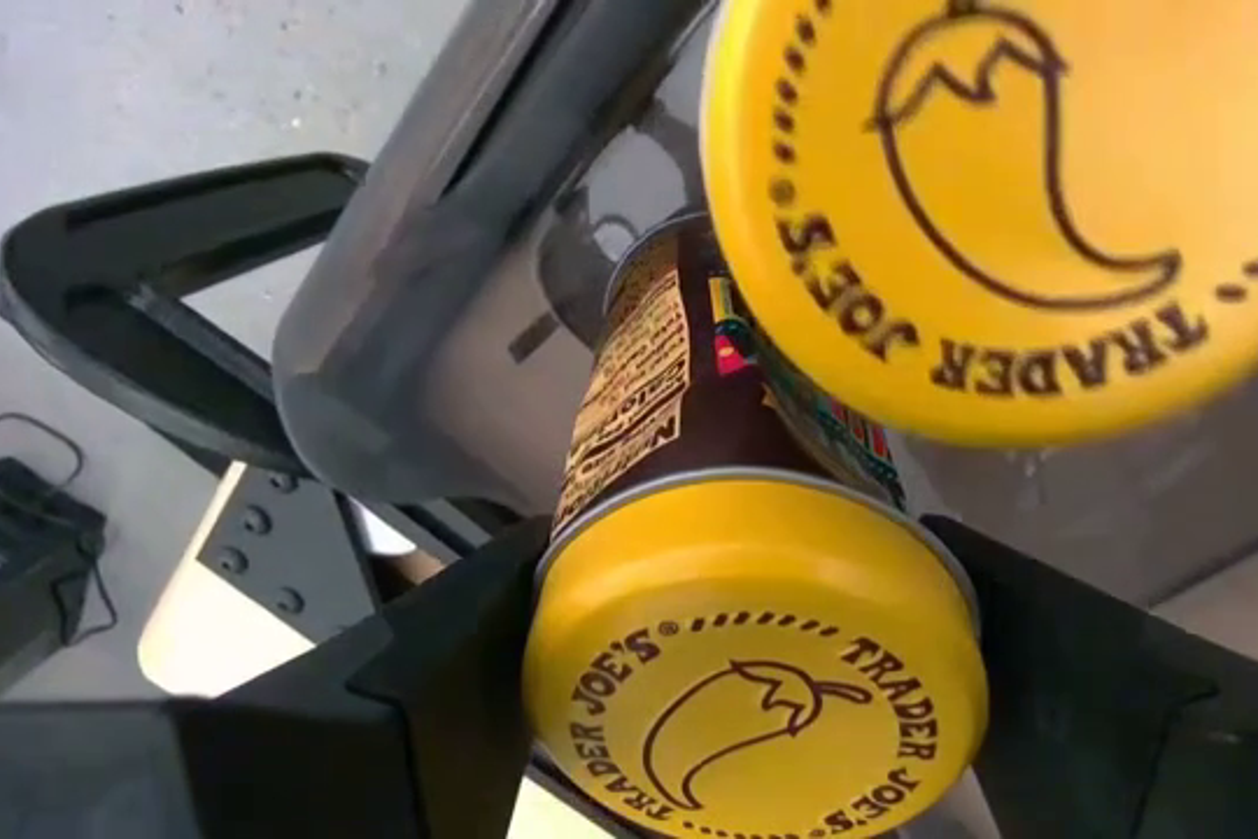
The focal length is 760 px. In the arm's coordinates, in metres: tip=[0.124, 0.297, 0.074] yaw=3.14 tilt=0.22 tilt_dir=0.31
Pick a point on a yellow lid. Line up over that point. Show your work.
Yellow lid: at (755, 679)
Where the gripper would land: (739, 559)
Offset right in the picture ≈ 0.006 m
Offset up in the picture ≈ 0.013 m, ignoring height (the point only appears below the landing spot because of the viewpoint)
Picture right, in the arm's axes = (cos(yaw), sin(yaw)) = (cos(3.14), sin(3.14)) = (-1.000, 0.002)
Picture up, in the arm's axes = (-sin(yaw), cos(yaw)) = (-0.002, -1.000)
Move = offset right × picture right + offset up × picture up = 0.006 × (-1.000, 0.002) + 0.013 × (-0.002, -1.000) = (-0.006, -0.013) m
Target = tip + move = (0.124, 0.297) + (-0.006, -0.013) = (0.118, 0.284) m
Length of the move = √((-0.006)² + (-0.013)²) = 0.014 m
Lined up to begin with (within 0.02 m)? 0.014 < 0.02, so yes
